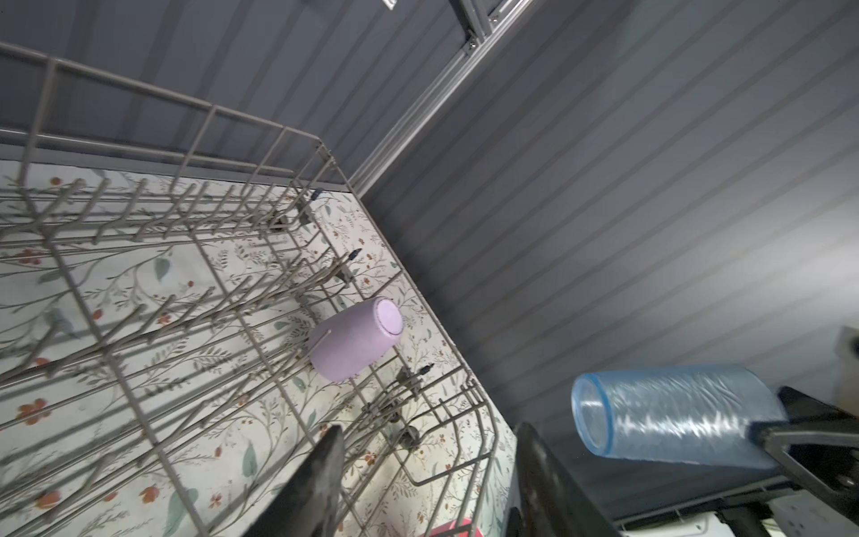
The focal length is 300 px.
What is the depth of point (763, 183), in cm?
51.6
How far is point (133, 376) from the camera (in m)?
0.250
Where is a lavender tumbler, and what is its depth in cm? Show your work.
Pixel: (365, 327)
Edges: (311, 362), (400, 314)
Span in the image = √((400 − 311)² + (362 − 314)²) = 101 px
Real span ≈ 12.3 cm
Depth = focal length × real span ÷ span in the image = 300 × 12.3 ÷ 101 = 36.5 cm
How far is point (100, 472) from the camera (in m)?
0.224
